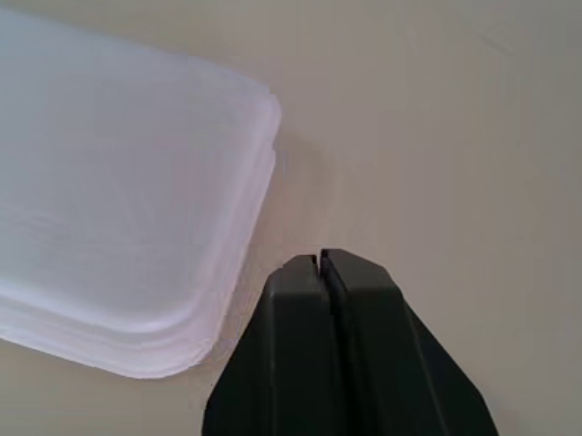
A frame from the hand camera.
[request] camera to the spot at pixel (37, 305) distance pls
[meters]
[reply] roughly 0.113 m
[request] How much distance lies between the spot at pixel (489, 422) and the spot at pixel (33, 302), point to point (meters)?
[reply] roughly 0.088 m
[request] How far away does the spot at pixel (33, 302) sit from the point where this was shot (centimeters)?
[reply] roughly 11.3 cm
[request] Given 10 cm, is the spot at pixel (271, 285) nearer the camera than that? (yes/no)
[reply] yes
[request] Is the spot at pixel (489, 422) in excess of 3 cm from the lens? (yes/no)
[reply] yes
